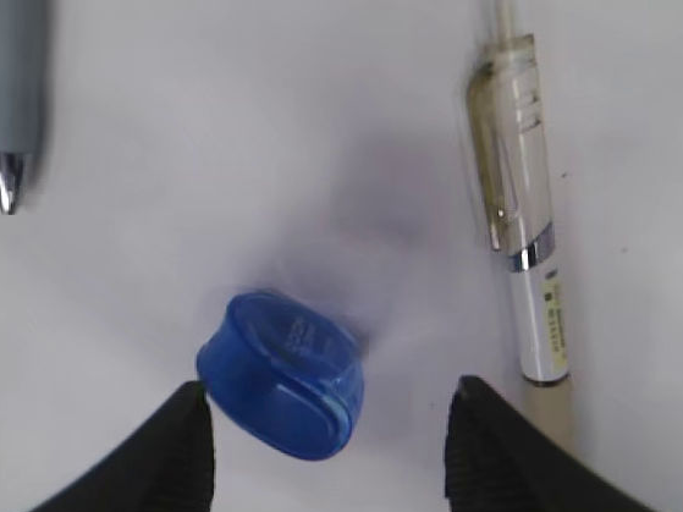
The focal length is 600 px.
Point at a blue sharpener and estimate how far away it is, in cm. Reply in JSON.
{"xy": [284, 389], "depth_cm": 12.8}
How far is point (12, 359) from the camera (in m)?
0.17
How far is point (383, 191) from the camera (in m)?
0.15
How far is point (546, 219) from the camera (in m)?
0.14
